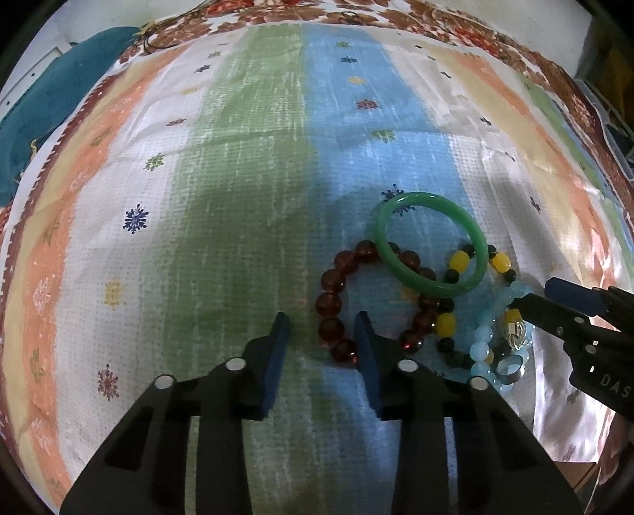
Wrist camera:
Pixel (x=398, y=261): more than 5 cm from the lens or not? Yes.
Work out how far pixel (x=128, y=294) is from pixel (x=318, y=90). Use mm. Roughly 235 mm.
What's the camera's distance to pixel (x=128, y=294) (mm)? Roughly 114 mm.
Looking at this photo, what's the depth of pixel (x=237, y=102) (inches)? Roughly 7 in.
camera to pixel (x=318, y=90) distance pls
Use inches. Roughly 8 in.
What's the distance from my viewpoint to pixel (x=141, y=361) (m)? Roughly 0.10 m.
